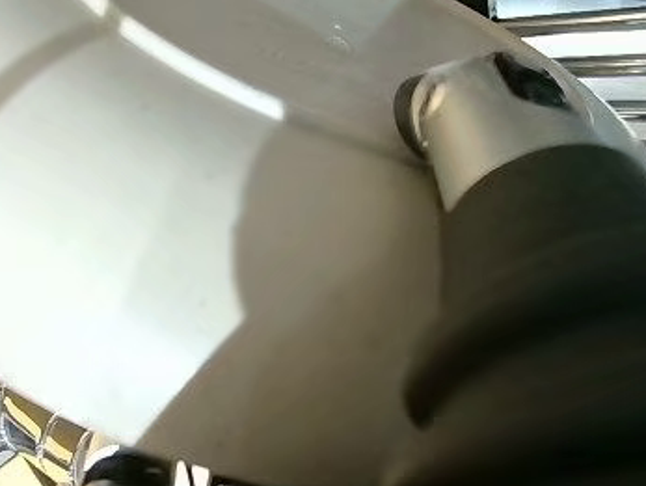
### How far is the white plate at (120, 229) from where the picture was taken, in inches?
I'd estimate 3.3 inches.

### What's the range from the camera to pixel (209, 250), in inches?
Depth: 3.4 inches.

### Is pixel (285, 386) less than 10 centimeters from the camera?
yes

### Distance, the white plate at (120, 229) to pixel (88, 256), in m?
The distance is about 0.006 meters.

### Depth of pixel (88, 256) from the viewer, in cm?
The camera is 8.3 centimeters from pixel (88, 256).

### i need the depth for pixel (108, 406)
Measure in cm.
Approximately 8.2 centimeters.

